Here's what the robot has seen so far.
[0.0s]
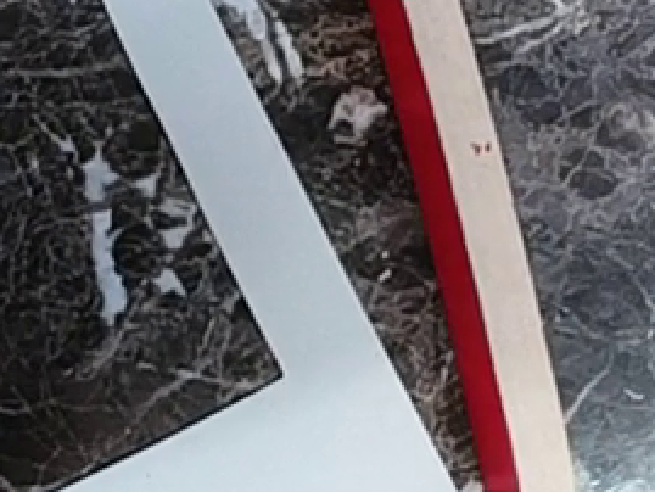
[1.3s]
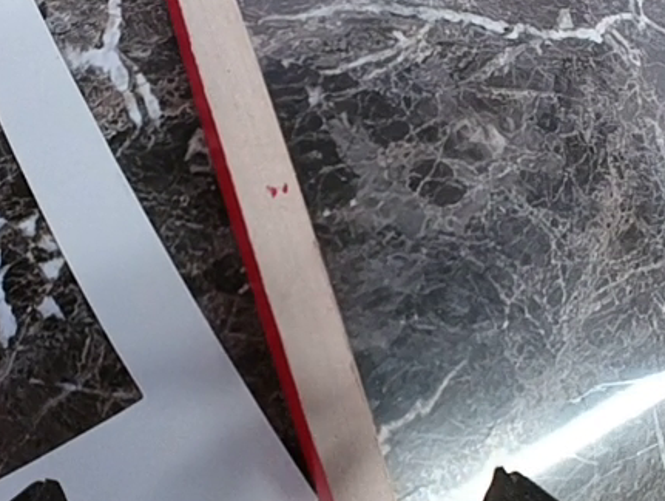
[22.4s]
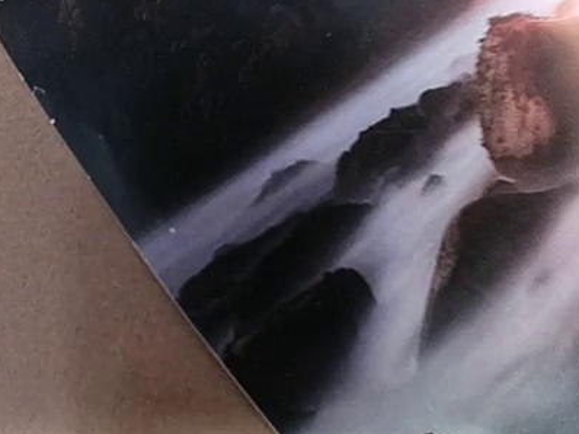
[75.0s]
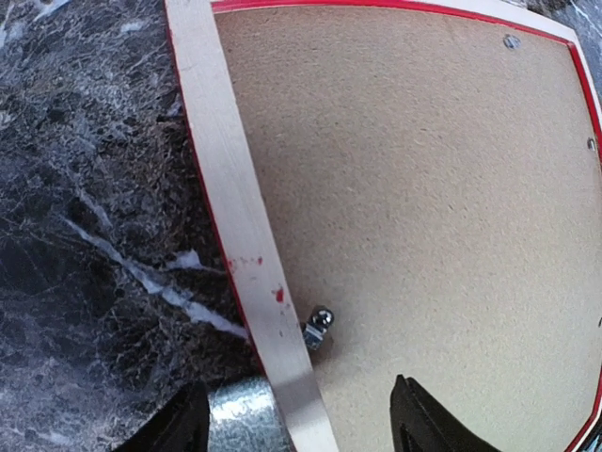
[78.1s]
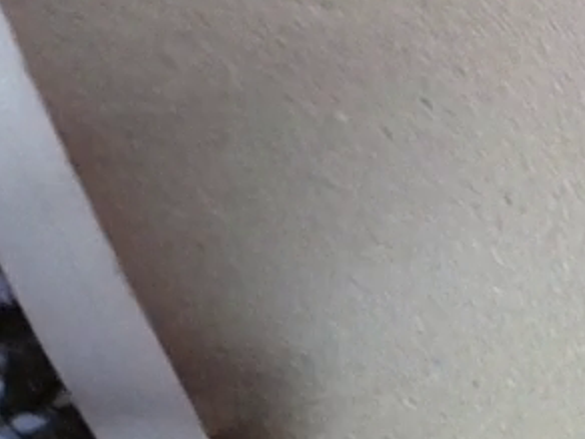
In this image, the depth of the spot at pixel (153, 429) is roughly 0.100 m.
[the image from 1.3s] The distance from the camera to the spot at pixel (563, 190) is 0.178 m.
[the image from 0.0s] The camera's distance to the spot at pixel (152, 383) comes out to 0.187 m.
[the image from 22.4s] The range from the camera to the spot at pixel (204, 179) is 0.106 m.
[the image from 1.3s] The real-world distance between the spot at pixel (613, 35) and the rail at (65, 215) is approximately 0.228 m.
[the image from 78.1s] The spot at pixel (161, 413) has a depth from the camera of 0.100 m.
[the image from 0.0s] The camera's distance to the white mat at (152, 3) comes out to 0.196 m.
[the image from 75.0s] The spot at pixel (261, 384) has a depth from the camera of 0.115 m.
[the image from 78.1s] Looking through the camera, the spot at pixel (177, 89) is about 0.102 m away.
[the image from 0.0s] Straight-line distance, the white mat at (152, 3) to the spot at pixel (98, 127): 0.034 m.
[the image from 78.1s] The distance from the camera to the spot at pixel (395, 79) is 0.115 m.
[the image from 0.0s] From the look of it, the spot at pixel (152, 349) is 0.188 m from the camera.
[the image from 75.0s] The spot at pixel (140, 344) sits 0.102 m from the camera.
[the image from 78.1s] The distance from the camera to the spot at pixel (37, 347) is 0.111 m.
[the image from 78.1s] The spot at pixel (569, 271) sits 0.139 m from the camera.
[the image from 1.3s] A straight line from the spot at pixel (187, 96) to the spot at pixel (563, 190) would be 0.131 m long.
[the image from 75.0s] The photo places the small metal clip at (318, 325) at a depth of 0.117 m.
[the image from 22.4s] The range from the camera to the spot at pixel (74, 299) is 0.105 m.
